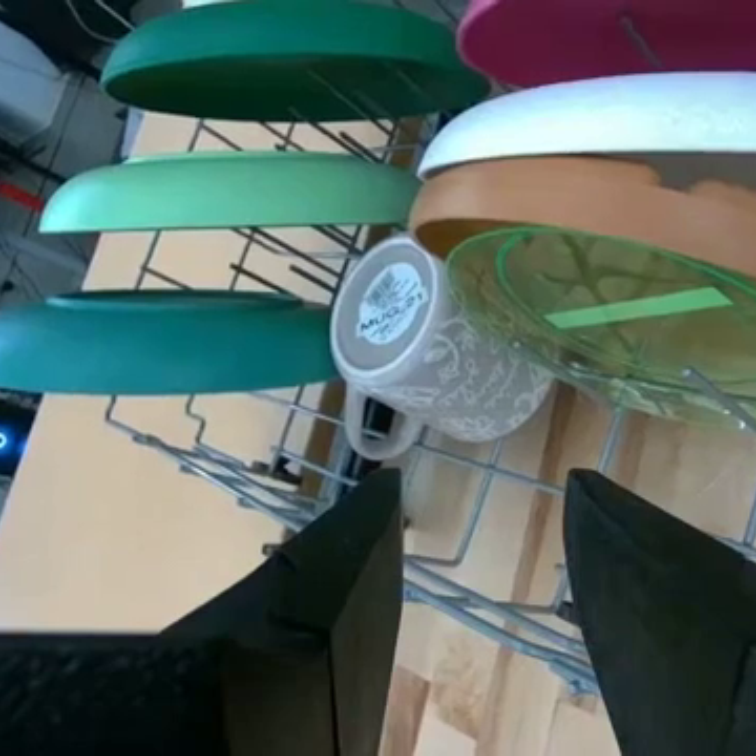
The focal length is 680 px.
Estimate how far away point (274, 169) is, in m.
0.34
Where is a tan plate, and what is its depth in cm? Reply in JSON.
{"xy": [721, 223], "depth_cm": 19.3}
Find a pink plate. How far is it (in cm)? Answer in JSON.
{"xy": [534, 43], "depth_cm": 30.1}
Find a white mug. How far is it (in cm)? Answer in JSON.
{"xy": [446, 374], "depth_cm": 34.5}
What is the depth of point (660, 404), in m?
0.35
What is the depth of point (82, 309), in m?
0.36
